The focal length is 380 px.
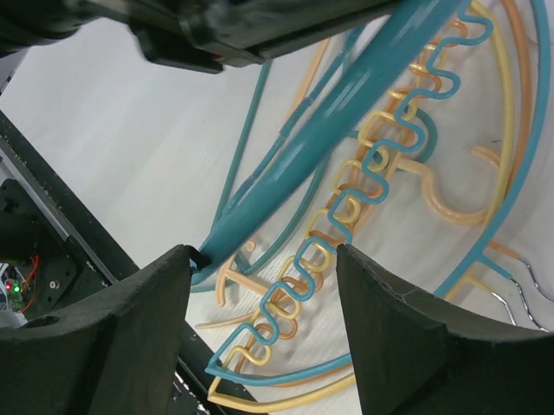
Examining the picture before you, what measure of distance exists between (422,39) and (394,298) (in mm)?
61

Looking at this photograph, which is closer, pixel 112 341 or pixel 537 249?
pixel 112 341

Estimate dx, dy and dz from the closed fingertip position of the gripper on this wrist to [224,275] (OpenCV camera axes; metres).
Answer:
(-0.044, 0.047, 0.206)

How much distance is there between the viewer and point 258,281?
1.177ft

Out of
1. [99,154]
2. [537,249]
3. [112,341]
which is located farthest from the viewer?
[99,154]

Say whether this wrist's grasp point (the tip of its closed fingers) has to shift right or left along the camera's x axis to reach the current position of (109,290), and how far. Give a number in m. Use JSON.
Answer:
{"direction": "left", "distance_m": 0.038}

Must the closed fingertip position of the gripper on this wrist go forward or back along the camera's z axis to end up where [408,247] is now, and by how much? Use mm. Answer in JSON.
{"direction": "forward", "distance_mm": 167}

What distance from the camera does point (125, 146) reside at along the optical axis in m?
0.450

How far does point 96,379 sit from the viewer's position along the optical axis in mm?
66

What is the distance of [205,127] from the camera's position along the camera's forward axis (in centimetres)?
41.1

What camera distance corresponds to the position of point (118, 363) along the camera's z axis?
76mm

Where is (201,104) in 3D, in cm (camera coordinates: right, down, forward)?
(-8.5, -11.7, 41.9)

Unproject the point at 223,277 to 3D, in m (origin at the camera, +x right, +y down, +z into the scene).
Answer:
(-0.051, 0.067, 0.355)

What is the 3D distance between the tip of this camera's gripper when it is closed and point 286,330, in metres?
0.204

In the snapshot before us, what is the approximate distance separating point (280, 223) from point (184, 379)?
0.187 m

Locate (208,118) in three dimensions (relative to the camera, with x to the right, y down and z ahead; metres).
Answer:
(-0.076, -0.099, 0.412)

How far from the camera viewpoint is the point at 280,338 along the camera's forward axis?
32.5cm

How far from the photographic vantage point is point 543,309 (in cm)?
27.7

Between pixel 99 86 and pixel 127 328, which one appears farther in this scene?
pixel 99 86

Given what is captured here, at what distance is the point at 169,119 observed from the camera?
43.2cm

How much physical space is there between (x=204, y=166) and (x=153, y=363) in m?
0.320

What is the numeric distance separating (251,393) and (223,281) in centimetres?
10.7

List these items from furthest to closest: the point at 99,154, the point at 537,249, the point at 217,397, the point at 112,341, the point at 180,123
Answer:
the point at 99,154, the point at 180,123, the point at 217,397, the point at 537,249, the point at 112,341

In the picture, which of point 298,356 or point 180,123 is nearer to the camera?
point 298,356

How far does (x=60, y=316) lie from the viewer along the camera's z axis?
7.7cm

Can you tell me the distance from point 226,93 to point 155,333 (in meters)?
0.348
